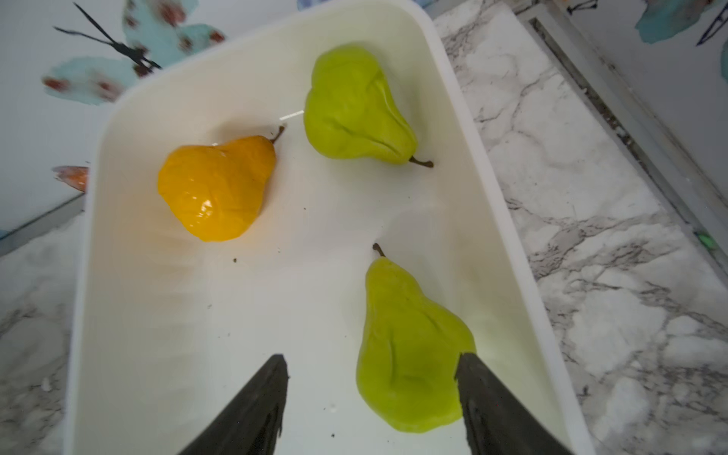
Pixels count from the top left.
In the wrist view, how should the gripper be shifted to sit in line with the orange pear? I need it in cm. Digits only. Positive means right and up. -> -10.2, 3.2
Does the white tray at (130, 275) lie left or right of the jaws? -> left
The orange pear: how far in front of the fingers, along the direction the hand points? I need it in cm. Digits only. -> 10.0
Tell me how much farther the gripper must advance to line up with the white tray. I need it in cm. Digits only. -> 8.1
